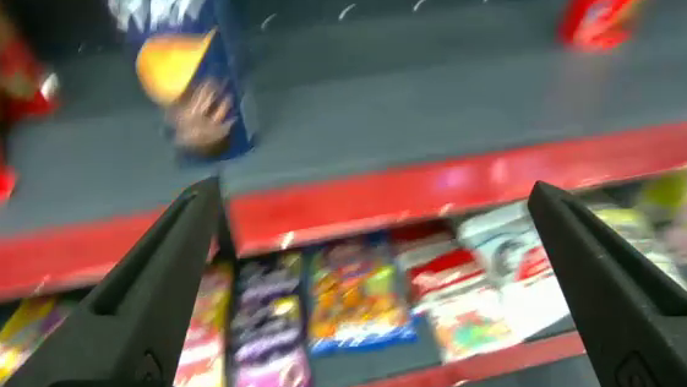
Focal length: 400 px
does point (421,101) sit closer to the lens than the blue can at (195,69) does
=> no
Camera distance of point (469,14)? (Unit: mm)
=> Maybe 527 millimetres.
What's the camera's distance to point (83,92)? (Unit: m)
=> Maybe 0.42 metres.
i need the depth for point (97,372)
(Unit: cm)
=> Roughly 6 centimetres from the viewpoint.
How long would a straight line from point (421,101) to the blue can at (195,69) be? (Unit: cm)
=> Close to 20 centimetres.
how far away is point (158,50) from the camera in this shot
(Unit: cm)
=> Depth: 25 centimetres.
